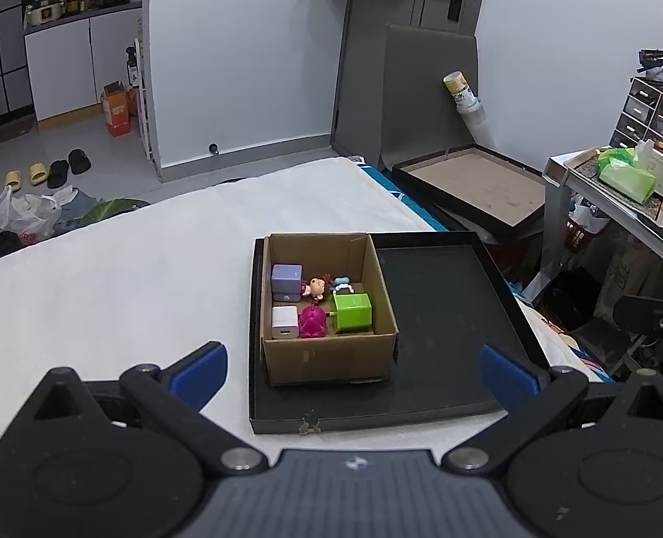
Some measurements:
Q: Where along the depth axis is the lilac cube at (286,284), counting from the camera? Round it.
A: 0.57 m
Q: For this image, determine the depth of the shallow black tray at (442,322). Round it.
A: 0.59 m
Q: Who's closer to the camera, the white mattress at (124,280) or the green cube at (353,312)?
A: the green cube
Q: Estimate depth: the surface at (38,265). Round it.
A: 0.61 m
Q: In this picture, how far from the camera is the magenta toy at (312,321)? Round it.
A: 0.52 m
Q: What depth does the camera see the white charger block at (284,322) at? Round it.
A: 0.53 m
